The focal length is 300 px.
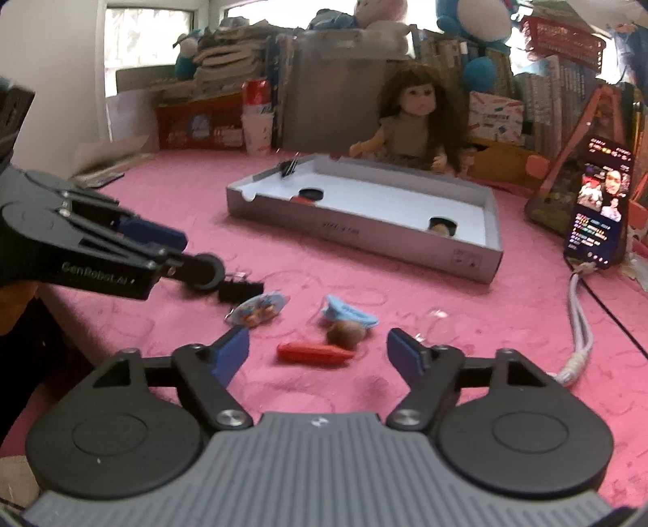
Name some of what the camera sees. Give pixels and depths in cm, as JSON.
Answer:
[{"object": "red crayon-like stick", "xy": [314, 354], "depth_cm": 17.1}, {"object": "printed badge", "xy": [257, 310], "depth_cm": 20.1}, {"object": "brown nut", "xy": [344, 333], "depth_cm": 17.8}, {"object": "blue clip", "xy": [348, 314], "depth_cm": 19.4}, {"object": "black binder clip", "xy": [241, 289], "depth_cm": 21.3}]

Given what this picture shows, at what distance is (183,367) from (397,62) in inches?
26.28

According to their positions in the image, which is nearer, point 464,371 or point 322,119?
point 464,371

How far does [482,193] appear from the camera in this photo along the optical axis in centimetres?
40.8

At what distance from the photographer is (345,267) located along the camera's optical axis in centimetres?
26.6

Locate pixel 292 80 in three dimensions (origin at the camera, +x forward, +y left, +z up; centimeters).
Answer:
(62.7, 6.8, 42.2)

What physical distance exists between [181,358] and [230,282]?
136 millimetres

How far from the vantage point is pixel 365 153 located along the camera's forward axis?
54.0 centimetres

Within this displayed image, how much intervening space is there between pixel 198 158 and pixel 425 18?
657mm

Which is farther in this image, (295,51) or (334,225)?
(295,51)

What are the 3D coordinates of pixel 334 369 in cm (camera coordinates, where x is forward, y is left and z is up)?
(17.1, -0.8, -6.6)

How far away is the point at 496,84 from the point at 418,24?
0.22 metres

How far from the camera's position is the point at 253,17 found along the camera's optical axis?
2.492ft

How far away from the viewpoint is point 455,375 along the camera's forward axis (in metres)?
0.07

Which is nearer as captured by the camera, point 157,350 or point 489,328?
point 157,350

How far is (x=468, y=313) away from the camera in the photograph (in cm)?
21.3

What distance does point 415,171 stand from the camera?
0.45 meters

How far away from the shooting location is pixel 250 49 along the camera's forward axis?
0.58 metres
